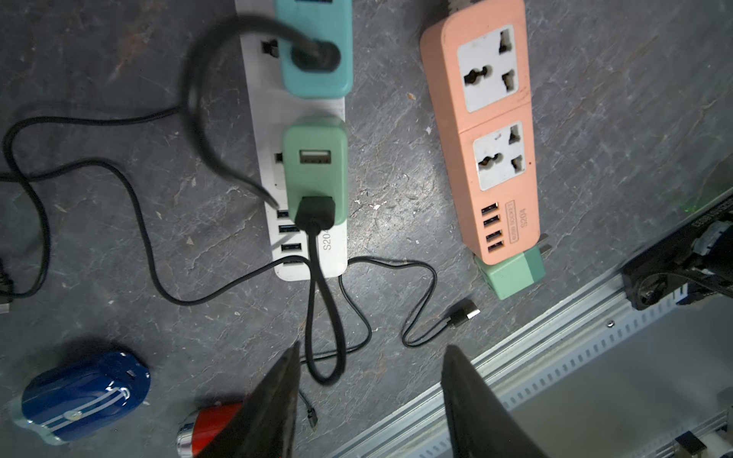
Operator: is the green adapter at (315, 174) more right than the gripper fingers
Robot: No.
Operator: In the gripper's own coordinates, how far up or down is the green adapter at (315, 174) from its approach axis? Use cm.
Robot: Up 5.6 cm.
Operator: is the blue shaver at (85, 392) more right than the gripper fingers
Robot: No.
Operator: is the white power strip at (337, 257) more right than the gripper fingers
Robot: No.
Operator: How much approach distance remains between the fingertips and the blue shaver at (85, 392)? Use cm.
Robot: 4.8 cm.
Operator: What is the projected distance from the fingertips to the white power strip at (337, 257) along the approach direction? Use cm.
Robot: 8.0 cm.
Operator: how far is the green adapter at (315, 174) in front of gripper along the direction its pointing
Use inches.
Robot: 1.7 in.
